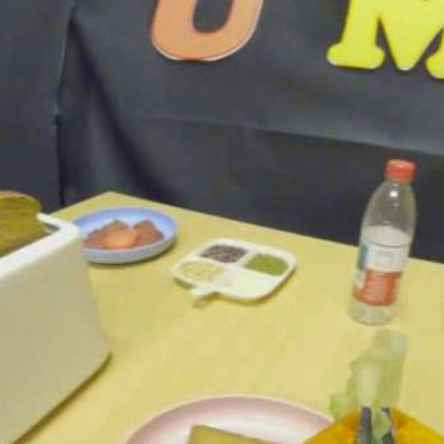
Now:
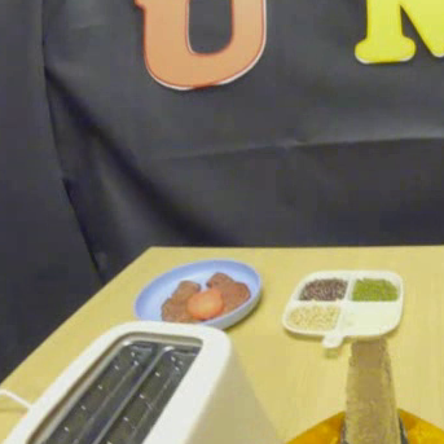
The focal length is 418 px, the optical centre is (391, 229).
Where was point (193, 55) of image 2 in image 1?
[191, 30]
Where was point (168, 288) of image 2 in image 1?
[102, 222]
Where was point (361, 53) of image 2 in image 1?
[333, 55]
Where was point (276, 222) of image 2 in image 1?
[220, 195]
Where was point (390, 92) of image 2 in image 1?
[351, 96]
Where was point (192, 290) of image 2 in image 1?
[118, 228]
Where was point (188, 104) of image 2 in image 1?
[175, 72]
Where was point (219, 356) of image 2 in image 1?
[58, 243]
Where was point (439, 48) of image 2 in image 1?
[405, 62]
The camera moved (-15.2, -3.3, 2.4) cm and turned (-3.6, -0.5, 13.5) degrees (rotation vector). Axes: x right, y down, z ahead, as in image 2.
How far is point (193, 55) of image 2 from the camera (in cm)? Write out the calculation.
In image 1: (191, 30)
Lens distortion: too large to triangulate
Depth: about 72.2 cm
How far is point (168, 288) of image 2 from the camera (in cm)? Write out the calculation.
In image 1: (102, 222)
Lens distortion: too large to triangulate
Depth: about 61.7 cm
